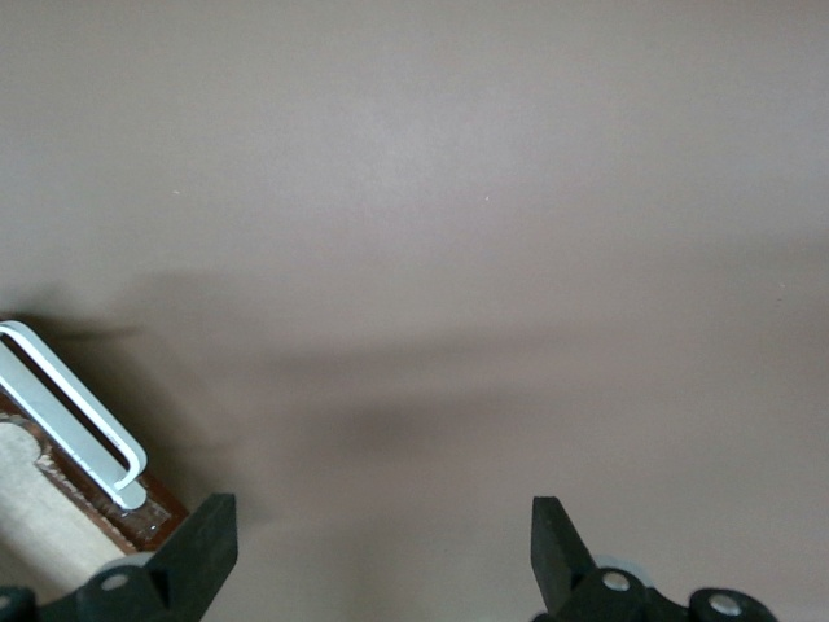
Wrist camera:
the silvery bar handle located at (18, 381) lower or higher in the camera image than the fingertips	higher
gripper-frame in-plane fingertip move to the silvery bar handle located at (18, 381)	left by 30.7 cm, down by 3.8 cm
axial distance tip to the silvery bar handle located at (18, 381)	23.6 cm
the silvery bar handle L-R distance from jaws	left by 30.7 cm
